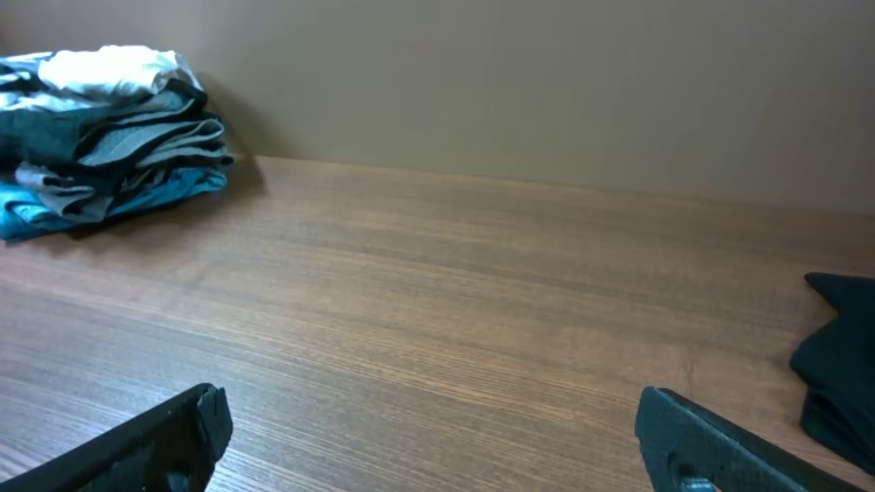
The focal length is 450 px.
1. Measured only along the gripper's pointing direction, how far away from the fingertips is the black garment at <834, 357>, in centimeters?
The remaining forward travel before the fingers are even with the black garment at <834, 357> is 18.2 centimeters.
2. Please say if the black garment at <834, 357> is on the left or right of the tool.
For alignment with the black garment at <834, 357>, the direction of travel is right.
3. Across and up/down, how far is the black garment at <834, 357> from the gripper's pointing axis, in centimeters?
The alignment correction needed for the black garment at <834, 357> in the end effector's frame is 28.5 centimeters to the right and 13.2 centimeters down.
